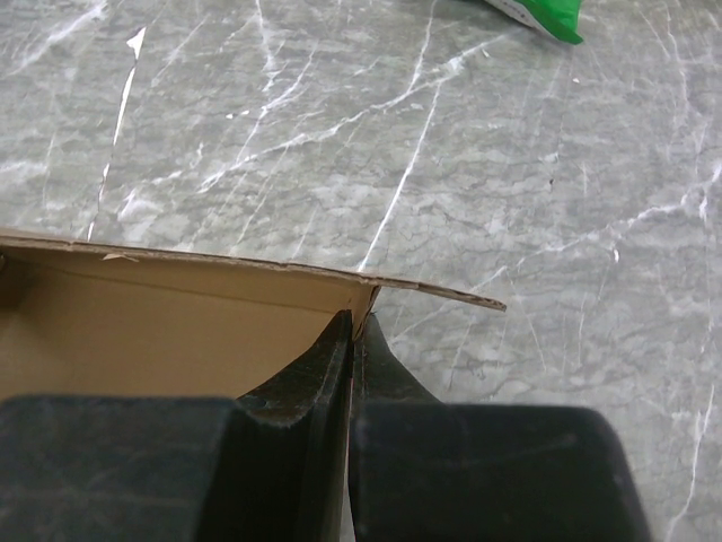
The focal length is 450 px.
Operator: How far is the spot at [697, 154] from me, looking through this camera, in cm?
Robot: 34.8 centimeters
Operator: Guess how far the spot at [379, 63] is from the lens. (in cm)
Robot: 33.3 centimeters
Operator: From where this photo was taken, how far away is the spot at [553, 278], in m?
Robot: 0.290 meters
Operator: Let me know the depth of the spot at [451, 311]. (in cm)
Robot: 27.2 centimeters
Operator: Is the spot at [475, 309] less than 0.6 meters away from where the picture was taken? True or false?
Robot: true
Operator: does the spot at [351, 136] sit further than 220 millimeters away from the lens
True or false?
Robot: true
